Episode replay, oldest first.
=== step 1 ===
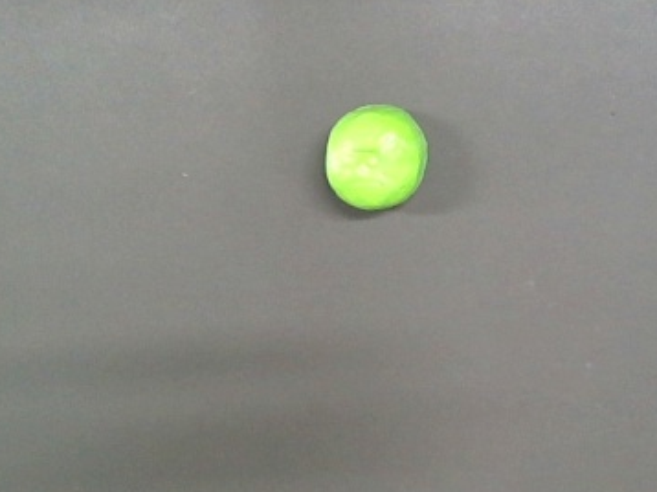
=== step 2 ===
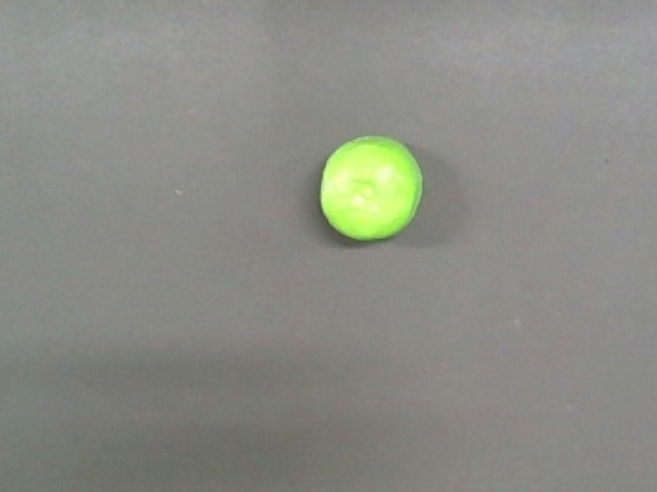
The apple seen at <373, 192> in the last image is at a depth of 47.8 centimeters.
